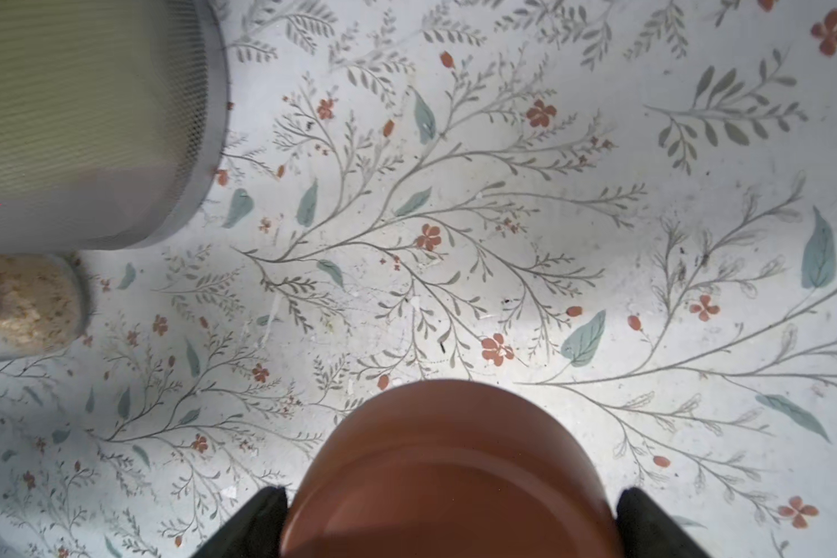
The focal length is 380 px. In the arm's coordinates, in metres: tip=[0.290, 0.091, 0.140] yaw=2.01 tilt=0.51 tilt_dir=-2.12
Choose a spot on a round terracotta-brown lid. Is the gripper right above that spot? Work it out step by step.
Round terracotta-brown lid: at (453, 525)
Going straight down, the gripper lands at: (457, 511)
Gap right in the picture ≈ 0.003 m
Gap up in the picture ≈ 0.007 m (measured parallel to the ground, though from here the point appears below the landing spot)
Picture right, in the arm's axes = (cos(yaw), sin(yaw)) = (cos(2.01), sin(2.01)) = (-0.425, 0.905)
Picture up, in the arm's axes = (-sin(yaw), cos(yaw)) = (-0.905, -0.425)
Move = gap right * picture right + gap up * picture up = 0.003 * (-0.425, 0.905) + 0.007 * (-0.905, -0.425) = (-0.008, 0.000) m
Target = tip + move = (0.290, 0.091) + (-0.008, 0.000) = (0.282, 0.091) m
Distance to move = sqrt((-0.008)^2 + 0.000^2) = 0.008 m
Lined up (within 0.02 m)? 0.008 < 0.02, so yes
